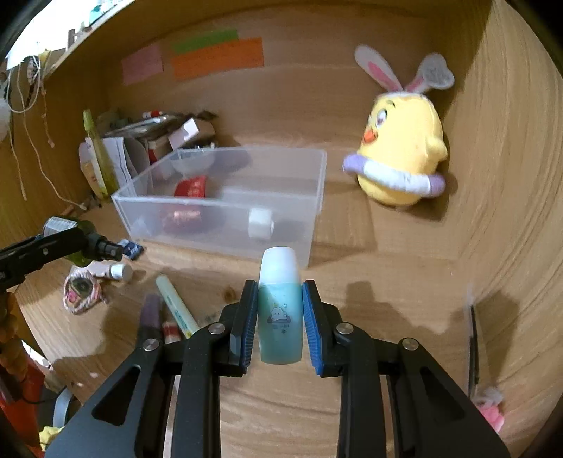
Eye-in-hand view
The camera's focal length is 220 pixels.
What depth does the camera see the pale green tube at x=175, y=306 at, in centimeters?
17.5 centimeters
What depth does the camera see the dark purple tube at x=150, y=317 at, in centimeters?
15.9 centimeters
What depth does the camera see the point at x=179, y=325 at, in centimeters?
16.4 centimeters
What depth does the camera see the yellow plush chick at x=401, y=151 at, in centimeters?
22.9 centimeters
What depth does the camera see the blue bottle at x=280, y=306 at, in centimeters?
10.6 centimeters
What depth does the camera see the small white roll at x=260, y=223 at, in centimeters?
19.9 centimeters
